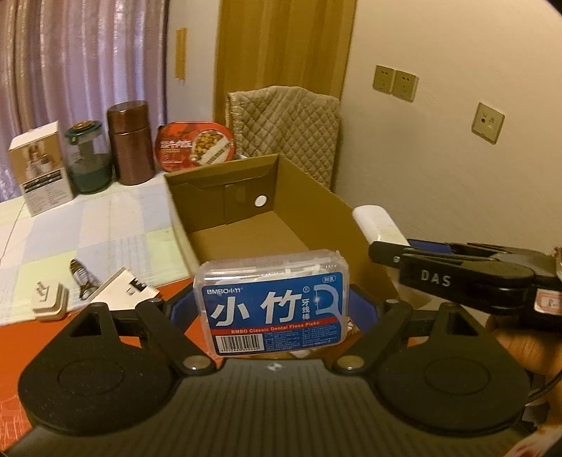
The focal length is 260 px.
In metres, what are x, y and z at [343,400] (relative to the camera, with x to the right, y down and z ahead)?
(0.015, 0.039, 0.047)

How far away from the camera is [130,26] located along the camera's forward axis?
0.918 m

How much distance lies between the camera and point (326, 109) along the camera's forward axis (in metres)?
0.834

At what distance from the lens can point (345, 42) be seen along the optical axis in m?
0.773

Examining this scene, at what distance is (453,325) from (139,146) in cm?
65.5

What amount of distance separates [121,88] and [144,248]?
1161mm

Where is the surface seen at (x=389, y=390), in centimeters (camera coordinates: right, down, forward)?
(2.6, 3.8, 4.7)

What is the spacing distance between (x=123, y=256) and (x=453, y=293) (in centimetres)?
46.9

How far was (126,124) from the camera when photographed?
1.648 feet

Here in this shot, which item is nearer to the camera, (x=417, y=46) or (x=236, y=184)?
(x=236, y=184)

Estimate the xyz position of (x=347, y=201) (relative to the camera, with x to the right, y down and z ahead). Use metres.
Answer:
(0.302, -0.097, 1.061)

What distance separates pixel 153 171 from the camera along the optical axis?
2.037 feet

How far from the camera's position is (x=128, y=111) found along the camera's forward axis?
489 millimetres

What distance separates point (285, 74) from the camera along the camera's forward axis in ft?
2.448

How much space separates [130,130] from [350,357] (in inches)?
24.80

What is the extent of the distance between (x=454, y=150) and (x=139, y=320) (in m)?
0.823

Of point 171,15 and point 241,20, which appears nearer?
point 241,20

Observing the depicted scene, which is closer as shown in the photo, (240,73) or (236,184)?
(236,184)

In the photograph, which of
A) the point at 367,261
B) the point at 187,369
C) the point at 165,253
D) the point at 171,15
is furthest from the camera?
the point at 171,15

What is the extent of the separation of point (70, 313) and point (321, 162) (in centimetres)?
88.3

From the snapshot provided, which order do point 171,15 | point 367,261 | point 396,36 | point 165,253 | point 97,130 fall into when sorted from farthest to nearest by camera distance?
point 171,15 → point 396,36 → point 97,130 → point 165,253 → point 367,261

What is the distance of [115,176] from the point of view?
0.606 m

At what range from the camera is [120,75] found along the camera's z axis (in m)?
1.038
